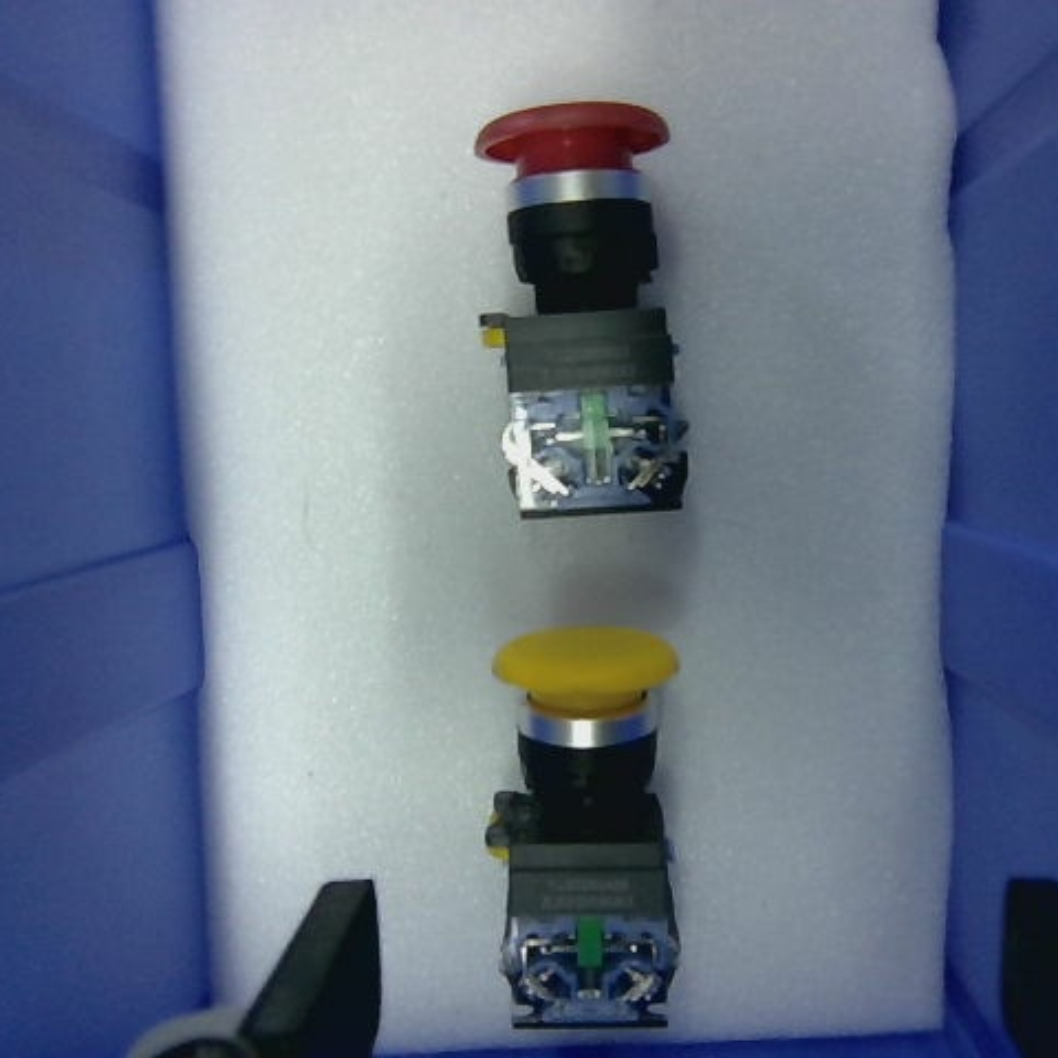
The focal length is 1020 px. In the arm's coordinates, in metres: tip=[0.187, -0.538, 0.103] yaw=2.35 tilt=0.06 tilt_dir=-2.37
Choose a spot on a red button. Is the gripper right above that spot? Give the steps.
Red button: pixel (574, 311)
Spot straight below the gripper: (677, 763)
Error right in the picture ≈ -0.020 m
Error up in the picture ≈ 0.099 m
Picture right, in the arm's axes = (cos(yaw), sin(yaw)) = (cos(2.35), sin(2.35)) = (-0.703, 0.711)
Picture up, in the arm's axes = (-sin(yaw), cos(yaw)) = (-0.711, -0.703)
Move = error right × picture right + error up × picture up = -0.020 × (-0.703, 0.711) + 0.099 × (-0.711, -0.703) = (-0.056, -0.084) m
Target = tip + move = (0.187, -0.538) + (-0.056, -0.084) = (0.131, -0.622) m
Distance to move = √((-0.056)² + (-0.084)²) = 0.101 m
Lined up (within 0.02 m)? 0.101 ≥ 0.02, so no
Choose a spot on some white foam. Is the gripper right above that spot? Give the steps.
White foam: pixel (307, 441)
Spot straight below the gripper: (677, 763)
Error right in the picture ≈ -0.082 m
Error up in the picture ≈ 0.076 m
Picture right, in the arm's axes = (cos(yaw), sin(yaw)) = (cos(2.35), sin(2.35)) = (-0.703, 0.711)
Picture up, in the arm's axes = (-sin(yaw), cos(yaw)) = (-0.711, -0.703)
Move = error right × picture right + error up × picture up = -0.082 × (-0.703, 0.711) + 0.076 × (-0.711, -0.703) = (0.004, -0.112) m
Target = tip + move = (0.187, -0.538) + (0.004, -0.112) = (0.191, -0.650) m
Distance to move = √(0.004² + (-0.112)²) = 0.112 m
Lined up (within 0.02 m)? 0.112 ≥ 0.02, so no
